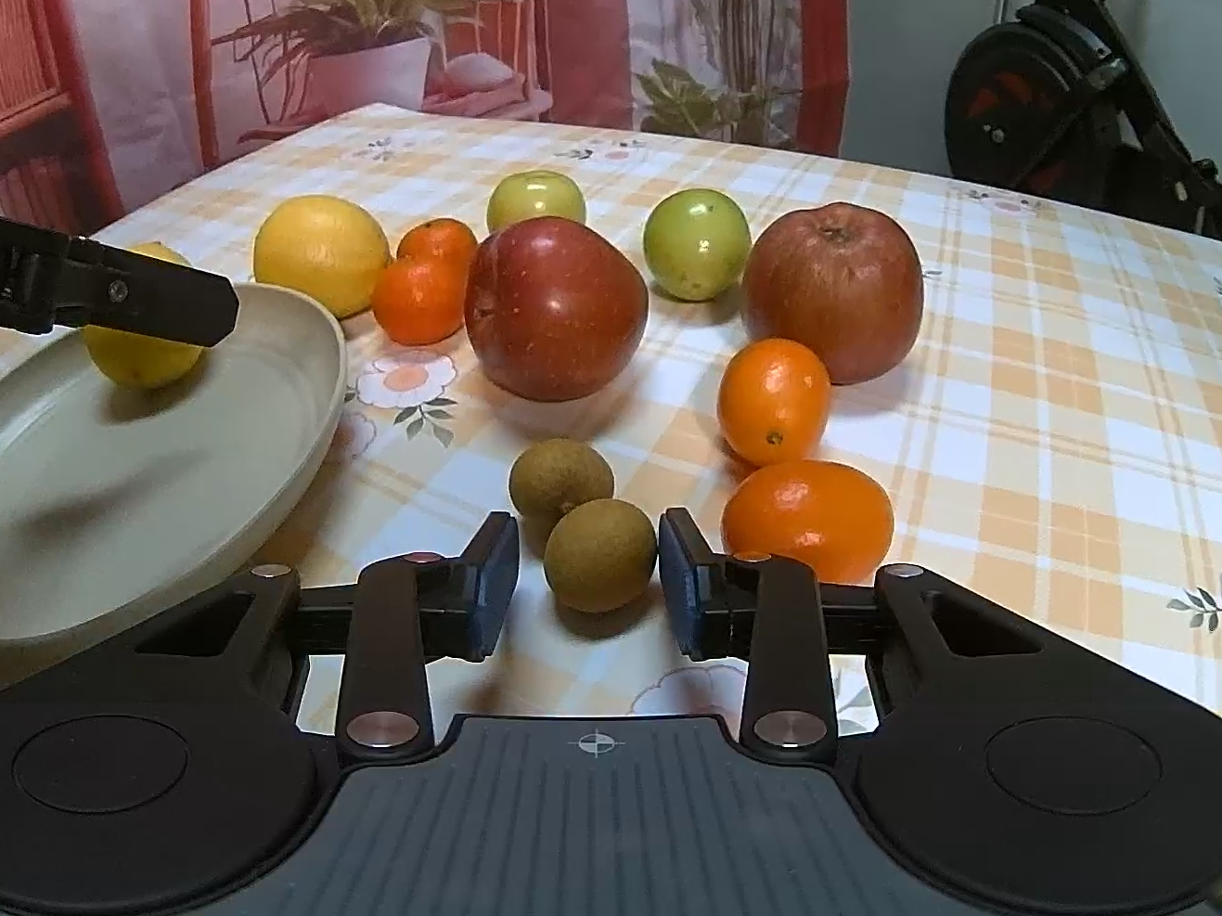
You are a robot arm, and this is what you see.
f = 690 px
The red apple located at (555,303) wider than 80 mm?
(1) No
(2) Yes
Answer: (1) No
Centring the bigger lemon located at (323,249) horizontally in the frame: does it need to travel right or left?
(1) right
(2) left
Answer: (1) right
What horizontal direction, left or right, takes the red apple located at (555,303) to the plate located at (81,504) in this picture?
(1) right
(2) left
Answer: (2) left
